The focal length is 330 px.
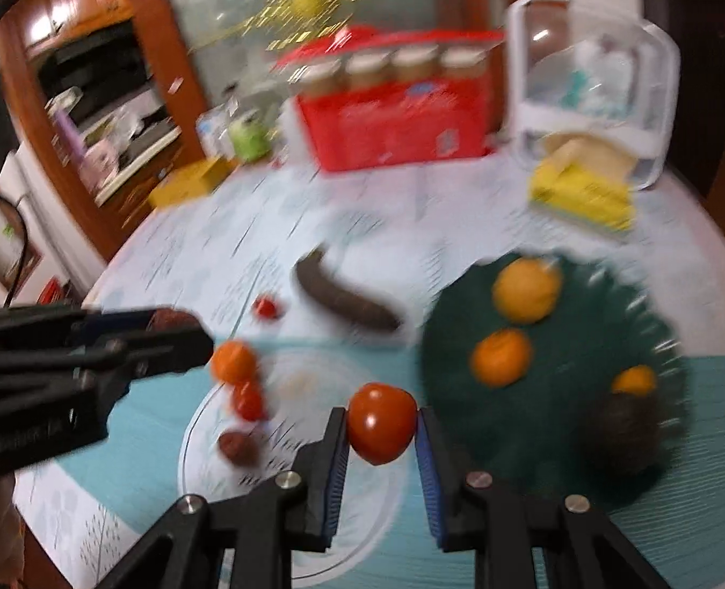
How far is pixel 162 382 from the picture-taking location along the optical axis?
0.299 metres

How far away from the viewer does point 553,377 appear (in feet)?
0.700

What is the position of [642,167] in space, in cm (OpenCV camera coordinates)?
(41.6, -21.2, 33.7)

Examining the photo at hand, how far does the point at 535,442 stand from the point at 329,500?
0.178 meters

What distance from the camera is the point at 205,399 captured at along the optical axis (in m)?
0.274

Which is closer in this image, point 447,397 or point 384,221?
point 447,397

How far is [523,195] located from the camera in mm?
388

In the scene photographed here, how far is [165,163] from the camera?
55.00 inches

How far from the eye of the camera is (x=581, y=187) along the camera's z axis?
0.296m

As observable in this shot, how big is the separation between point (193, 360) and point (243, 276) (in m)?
0.280

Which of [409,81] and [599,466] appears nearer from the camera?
[599,466]

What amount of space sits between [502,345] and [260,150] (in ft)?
1.968

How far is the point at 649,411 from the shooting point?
13.4 cm

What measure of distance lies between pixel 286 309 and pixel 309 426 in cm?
13.0

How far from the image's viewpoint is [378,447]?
0.099 meters

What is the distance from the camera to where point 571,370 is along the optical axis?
21.3 centimetres

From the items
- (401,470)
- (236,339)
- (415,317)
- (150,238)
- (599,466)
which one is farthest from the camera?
(150,238)

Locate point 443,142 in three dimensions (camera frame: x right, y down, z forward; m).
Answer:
(0.119, -0.234, 0.451)

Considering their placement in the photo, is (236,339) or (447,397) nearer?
(447,397)

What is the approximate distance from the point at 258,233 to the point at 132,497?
0.364 m

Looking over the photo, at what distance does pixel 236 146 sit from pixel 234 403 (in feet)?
1.818

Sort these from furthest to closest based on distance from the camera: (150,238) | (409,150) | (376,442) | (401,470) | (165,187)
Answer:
(165,187) → (150,238) → (409,150) → (401,470) → (376,442)

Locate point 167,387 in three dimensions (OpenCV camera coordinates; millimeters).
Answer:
(-207, 92, 292)
